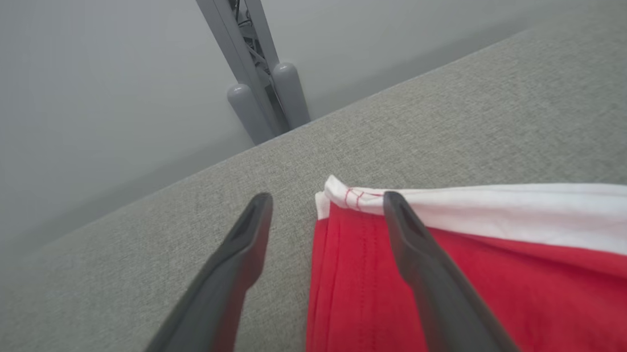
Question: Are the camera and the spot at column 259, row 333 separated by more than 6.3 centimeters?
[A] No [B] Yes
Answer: B

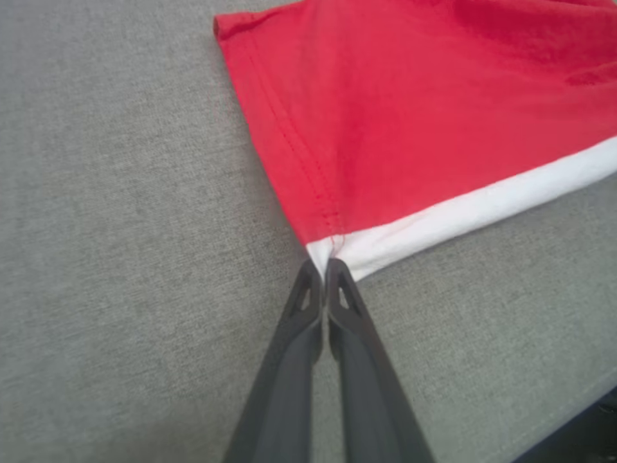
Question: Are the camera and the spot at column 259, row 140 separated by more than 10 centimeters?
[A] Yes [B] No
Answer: A

